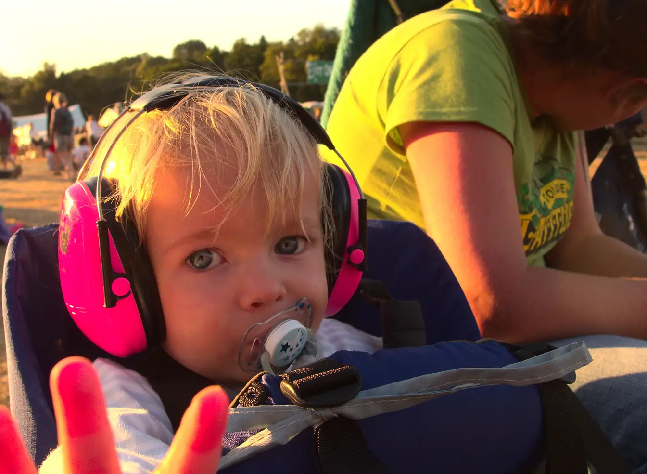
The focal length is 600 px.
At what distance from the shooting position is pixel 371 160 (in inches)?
62.5

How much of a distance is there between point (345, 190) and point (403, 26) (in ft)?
2.15

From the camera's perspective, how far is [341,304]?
1228 mm

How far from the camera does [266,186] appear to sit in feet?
3.15

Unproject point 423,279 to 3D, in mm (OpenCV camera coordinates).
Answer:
(213, 91, 1288)

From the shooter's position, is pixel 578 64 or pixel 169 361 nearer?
pixel 169 361

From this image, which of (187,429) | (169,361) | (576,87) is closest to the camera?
(187,429)

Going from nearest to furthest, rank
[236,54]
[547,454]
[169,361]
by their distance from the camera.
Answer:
[547,454] → [169,361] → [236,54]

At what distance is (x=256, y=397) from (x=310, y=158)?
1.52 ft

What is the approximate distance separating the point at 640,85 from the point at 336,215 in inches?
41.4

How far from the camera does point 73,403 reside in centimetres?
51

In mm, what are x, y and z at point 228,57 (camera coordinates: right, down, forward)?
(-558, -1051, 3491)

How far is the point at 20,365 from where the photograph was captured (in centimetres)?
93

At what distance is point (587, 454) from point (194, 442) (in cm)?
59

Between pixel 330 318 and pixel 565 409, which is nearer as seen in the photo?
pixel 565 409

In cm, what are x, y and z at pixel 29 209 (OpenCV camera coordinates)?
(-344, -32, 700)

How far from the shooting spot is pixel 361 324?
1.39 m

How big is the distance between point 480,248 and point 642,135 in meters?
1.42

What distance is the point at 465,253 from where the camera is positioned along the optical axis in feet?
4.28

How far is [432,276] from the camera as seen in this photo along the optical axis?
1.27 m

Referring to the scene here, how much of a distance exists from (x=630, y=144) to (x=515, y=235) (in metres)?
1.26

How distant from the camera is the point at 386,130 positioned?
1.44m

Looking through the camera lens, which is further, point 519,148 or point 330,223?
point 519,148
